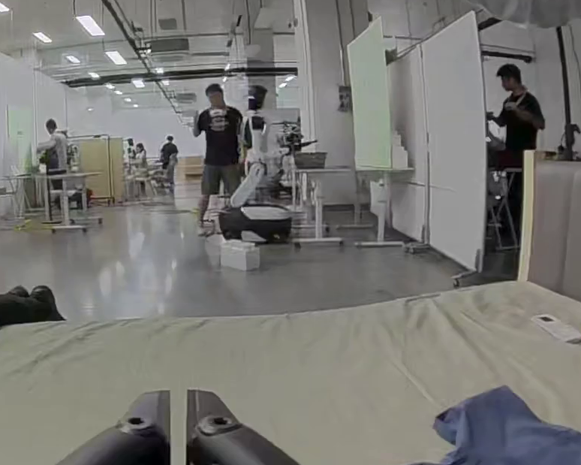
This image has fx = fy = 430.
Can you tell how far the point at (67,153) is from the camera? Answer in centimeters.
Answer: about 580.4 centimeters
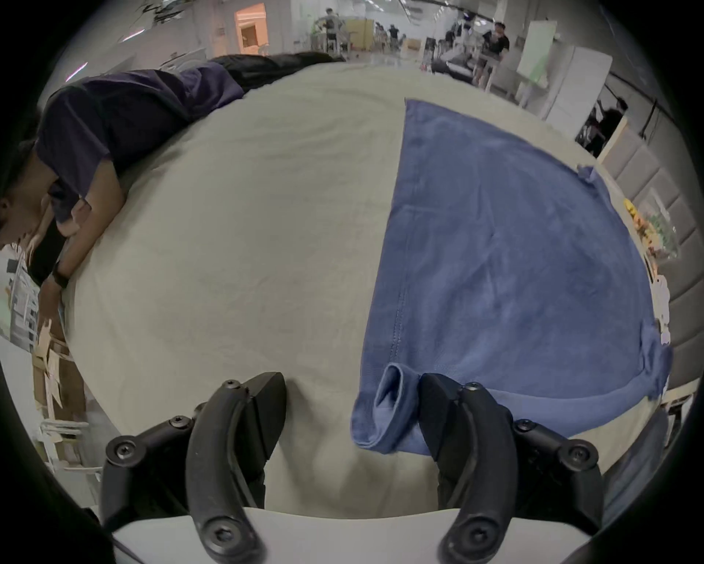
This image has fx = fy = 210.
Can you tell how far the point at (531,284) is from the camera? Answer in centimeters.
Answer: about 13.6 centimeters
